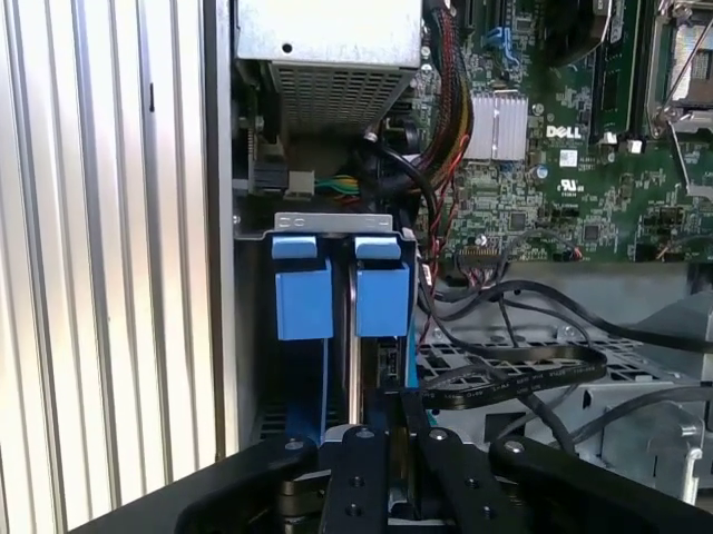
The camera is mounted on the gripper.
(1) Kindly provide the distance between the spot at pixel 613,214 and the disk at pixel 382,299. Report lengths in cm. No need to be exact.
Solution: 24 cm
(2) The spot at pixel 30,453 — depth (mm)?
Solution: 307 mm
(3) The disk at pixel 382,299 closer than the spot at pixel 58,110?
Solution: yes
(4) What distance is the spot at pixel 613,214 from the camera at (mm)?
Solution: 324 mm
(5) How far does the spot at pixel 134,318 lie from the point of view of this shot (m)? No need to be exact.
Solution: 0.31 m
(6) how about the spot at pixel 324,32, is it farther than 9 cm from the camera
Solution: yes
